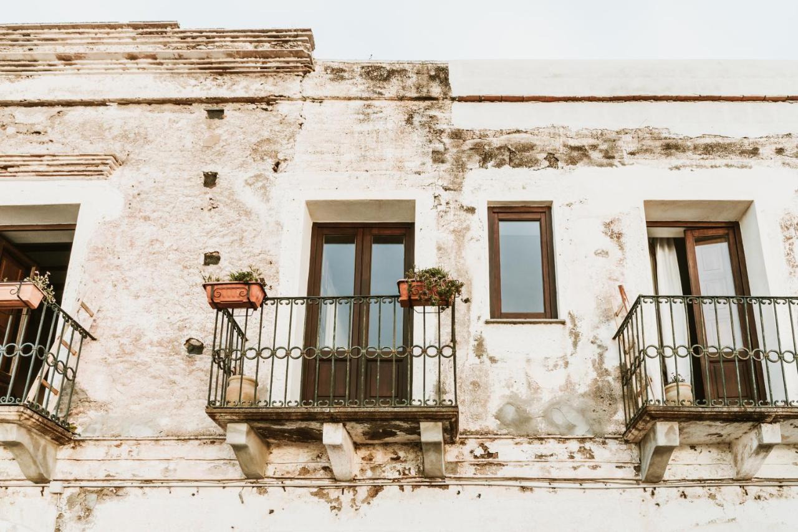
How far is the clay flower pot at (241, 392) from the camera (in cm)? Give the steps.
Edge pixels: (225, 390), (257, 390)
Actual span ≈ 27.2 cm
Span in the image = 257 - 225 = 32 px
Focal length ≈ 930 px
Depth = focal length × actual span / span in the image = 930 × 27.2 / 32 = 790.5 cm
